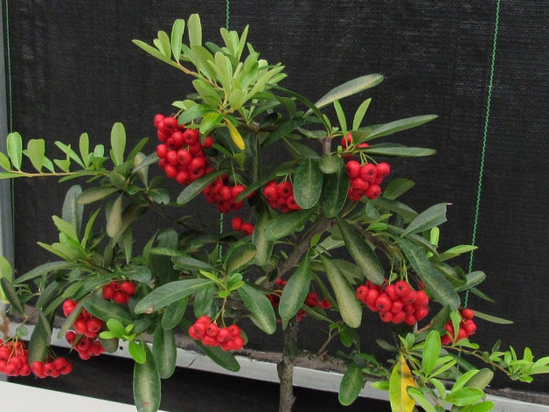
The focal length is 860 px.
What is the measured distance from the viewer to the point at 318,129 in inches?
45.9

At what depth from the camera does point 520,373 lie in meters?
0.86

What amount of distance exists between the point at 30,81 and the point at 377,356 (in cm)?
71

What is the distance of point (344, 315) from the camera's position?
0.76 metres

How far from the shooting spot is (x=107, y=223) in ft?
2.85

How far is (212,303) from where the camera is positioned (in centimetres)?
84

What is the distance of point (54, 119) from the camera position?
1424 millimetres

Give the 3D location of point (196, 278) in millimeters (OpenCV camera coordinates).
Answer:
(-70, 67, 790)

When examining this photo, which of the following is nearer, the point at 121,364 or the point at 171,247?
the point at 171,247

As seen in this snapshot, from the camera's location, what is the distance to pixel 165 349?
2.61ft

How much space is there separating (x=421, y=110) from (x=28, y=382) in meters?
0.89

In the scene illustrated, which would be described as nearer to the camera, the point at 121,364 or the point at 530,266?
the point at 530,266

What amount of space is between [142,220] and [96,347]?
52 cm

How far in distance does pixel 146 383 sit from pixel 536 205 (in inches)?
24.9

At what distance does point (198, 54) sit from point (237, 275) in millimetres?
198

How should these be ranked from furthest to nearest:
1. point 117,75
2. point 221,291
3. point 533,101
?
point 117,75, point 533,101, point 221,291

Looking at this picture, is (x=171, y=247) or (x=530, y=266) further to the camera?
(x=530, y=266)

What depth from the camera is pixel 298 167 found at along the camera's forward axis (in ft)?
2.46

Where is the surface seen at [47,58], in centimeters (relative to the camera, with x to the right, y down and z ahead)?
(-35, -23, 141)

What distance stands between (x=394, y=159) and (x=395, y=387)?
0.51 metres

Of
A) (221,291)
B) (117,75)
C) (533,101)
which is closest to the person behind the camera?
(221,291)

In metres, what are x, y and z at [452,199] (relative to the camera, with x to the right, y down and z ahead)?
(0.25, -0.01, 1.20)

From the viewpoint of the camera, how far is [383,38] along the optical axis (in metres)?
1.21
